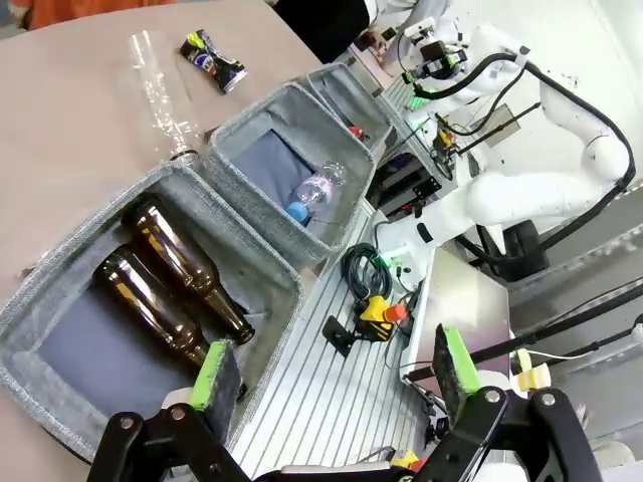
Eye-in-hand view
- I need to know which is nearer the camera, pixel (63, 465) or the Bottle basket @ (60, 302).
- Pixel (63, 465).
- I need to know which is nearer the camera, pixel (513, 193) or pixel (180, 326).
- Pixel (180, 326).
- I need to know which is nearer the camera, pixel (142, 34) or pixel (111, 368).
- Pixel (111, 368).
